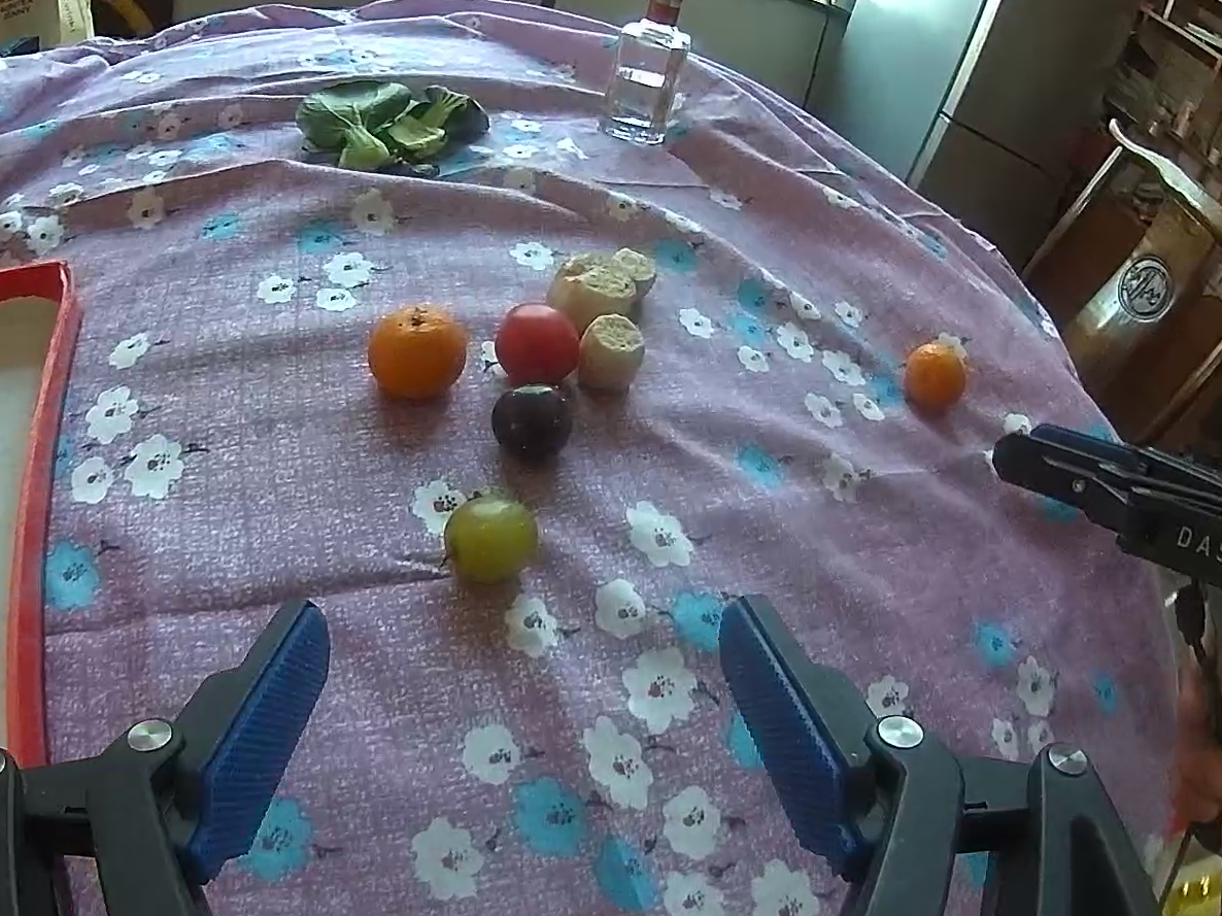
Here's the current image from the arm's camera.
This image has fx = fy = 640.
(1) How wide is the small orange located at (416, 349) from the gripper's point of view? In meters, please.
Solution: 0.035 m, roughly.
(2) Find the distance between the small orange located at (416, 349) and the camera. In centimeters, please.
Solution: It's 22.1 cm away.
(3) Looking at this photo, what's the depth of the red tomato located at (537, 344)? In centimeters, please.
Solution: I'd estimate 23.7 cm.
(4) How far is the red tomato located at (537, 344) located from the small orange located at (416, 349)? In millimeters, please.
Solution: About 46 mm apart.
